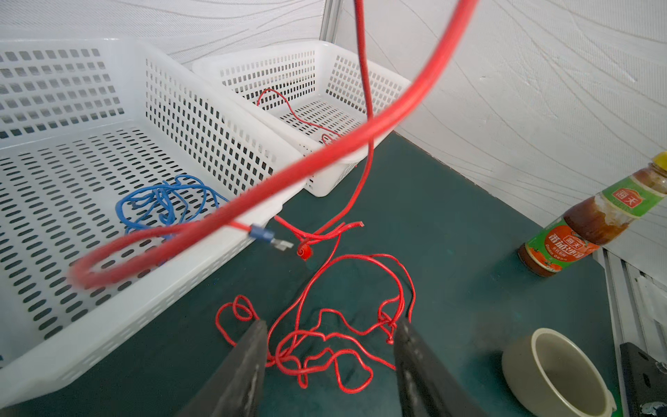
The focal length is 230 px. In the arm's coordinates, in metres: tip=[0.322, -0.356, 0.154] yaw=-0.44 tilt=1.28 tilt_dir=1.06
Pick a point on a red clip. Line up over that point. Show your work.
Red clip: at (304, 252)
Where the gripper would land: (286, 398)
Offset right in the image: about 0.005 m
Offset up in the image: about 0.131 m
Image right, in the arm's axes = (cos(yaw), sin(yaw)) = (cos(-0.44), sin(-0.44)) = (0.905, -0.426)
Image up, in the arm's axes = (-sin(yaw), cos(yaw)) = (0.426, 0.905)
Move = offset right * image right + offset up * image up = 0.005 * (0.905, -0.426) + 0.131 * (0.426, 0.905) = (0.060, 0.116) m
Goal = tip + move = (0.322, -0.356) + (0.060, 0.116) = (0.382, -0.240) m
Distance to move = sqrt(0.060^2 + 0.116^2) = 0.131 m
Lined up before the move (within 0.02 m)? 0.131 >= 0.02, so no
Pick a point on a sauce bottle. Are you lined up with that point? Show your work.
Sauce bottle: at (598, 219)
Where the gripper would land: (286, 398)
Offset right in the image: about 0.352 m
Offset up in the image: about 0.156 m
Image right, in the arm's axes = (cos(yaw), sin(yaw)) = (cos(-0.44), sin(-0.44)) = (0.905, -0.426)
Image up, in the arm's axes = (-sin(yaw), cos(yaw)) = (0.426, 0.905)
Move = offset right * image right + offset up * image up = 0.352 * (0.905, -0.426) + 0.156 * (0.426, 0.905) = (0.385, -0.009) m
Goal = tip + move = (0.322, -0.356) + (0.385, -0.009) = (0.707, -0.365) m
Distance to move = sqrt(0.385^2 + (-0.009)^2) = 0.385 m
Lined up (within 0.02 m)? 0.385 >= 0.02, so no
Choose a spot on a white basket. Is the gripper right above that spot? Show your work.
White basket: at (112, 119)
Where the gripper would land: (286, 398)
Offset right in the image: about -0.286 m
Offset up in the image: about 0.285 m
Image right, in the arm's axes = (cos(yaw), sin(yaw)) = (cos(-0.44), sin(-0.44)) = (0.905, -0.426)
Image up, in the arm's axes = (-sin(yaw), cos(yaw)) = (0.426, 0.905)
Move = offset right * image right + offset up * image up = -0.286 * (0.905, -0.426) + 0.285 * (0.426, 0.905) = (-0.137, 0.380) m
Goal = tip + move = (0.322, -0.356) + (-0.137, 0.380) = (0.185, 0.024) m
Distance to move = sqrt((-0.137)^2 + 0.380^2) = 0.404 m
Lined up (within 0.02 m)? 0.404 >= 0.02, so no
